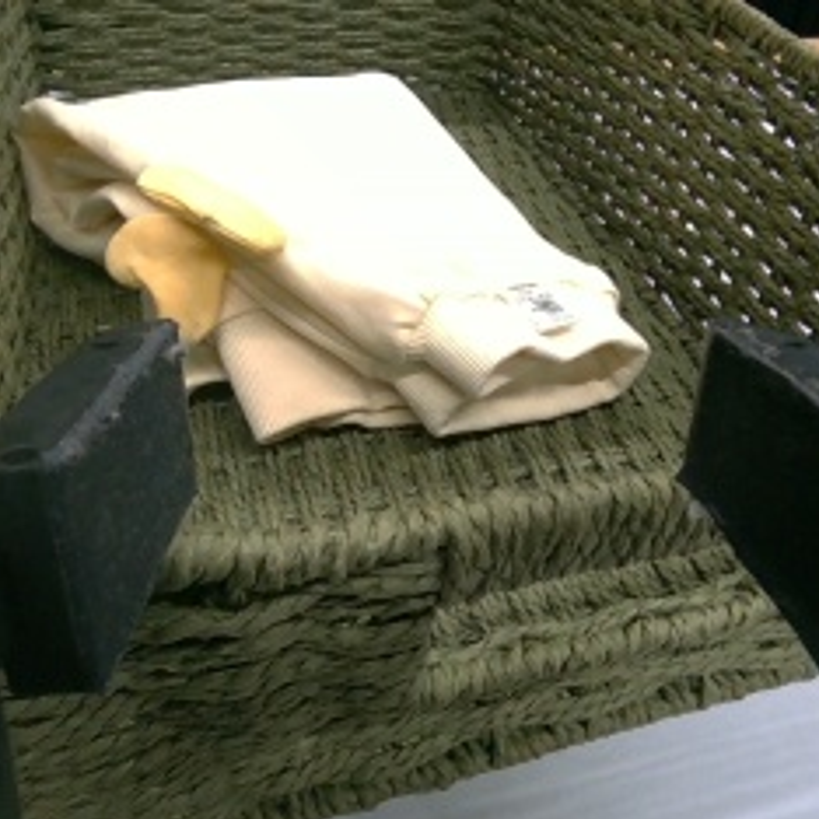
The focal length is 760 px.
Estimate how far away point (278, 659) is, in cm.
12.0
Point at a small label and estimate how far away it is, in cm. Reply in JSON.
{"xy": [533, 299], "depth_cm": 24.6}
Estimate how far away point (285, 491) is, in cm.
23.7
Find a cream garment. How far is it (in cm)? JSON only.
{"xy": [421, 288], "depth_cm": 22.4}
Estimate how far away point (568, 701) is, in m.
0.165
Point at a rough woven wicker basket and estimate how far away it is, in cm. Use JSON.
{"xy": [442, 547], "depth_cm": 10.8}
